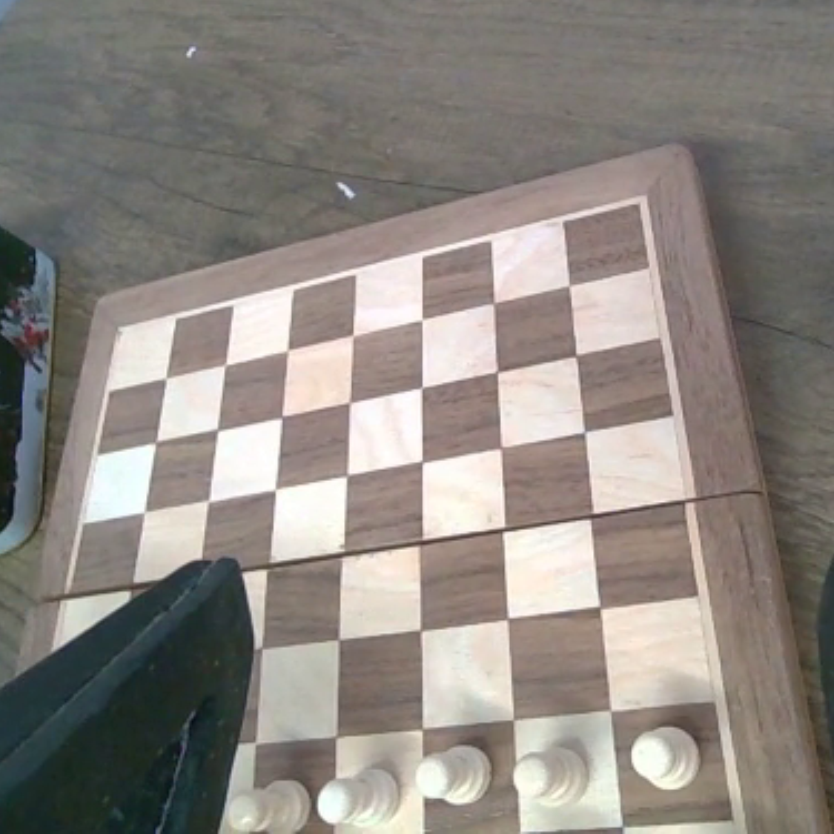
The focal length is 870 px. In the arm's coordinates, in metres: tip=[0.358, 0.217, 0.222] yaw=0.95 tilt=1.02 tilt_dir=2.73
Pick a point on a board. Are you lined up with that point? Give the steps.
Board: at (494, 372)
Spot straight below the gripper: (741, 744)
Error right in the image ≈ -0.074 m
Error up in the image ≈ 0.126 m
Image right, in the arm's axes = (cos(yaw), sin(yaw)) = (cos(0.95), sin(0.95)) = (0.582, 0.813)
Image up, in the arm's axes = (-sin(yaw), cos(yaw)) = (-0.813, 0.582)
Move = error right × image right + error up × image up = -0.074 × (0.582, 0.813) + 0.126 × (-0.813, 0.582) = (-0.146, 0.013) m
New position = tip + move = (0.358, 0.217) + (-0.146, 0.013) = (0.212, 0.230) m
Distance to move = √((-0.146)² + 0.013²) = 0.147 m
Lined up (within 0.02 m)? 0.147 ≥ 0.02, so no
